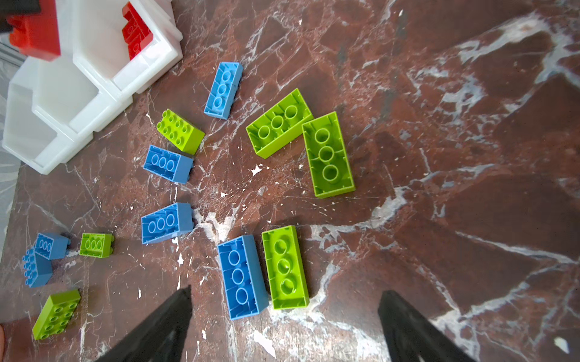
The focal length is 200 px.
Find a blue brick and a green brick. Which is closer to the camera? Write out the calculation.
Blue brick: pixel (246, 296), depth ≈ 18.3 cm
Green brick: pixel (276, 127), depth ≈ 20.6 cm
Depths: 18.3 < 20.6
Answer: blue brick
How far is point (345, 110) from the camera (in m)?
0.195
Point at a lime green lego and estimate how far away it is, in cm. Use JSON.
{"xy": [59, 307], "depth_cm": 30.1}
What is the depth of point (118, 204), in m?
0.323
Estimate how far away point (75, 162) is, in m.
0.403
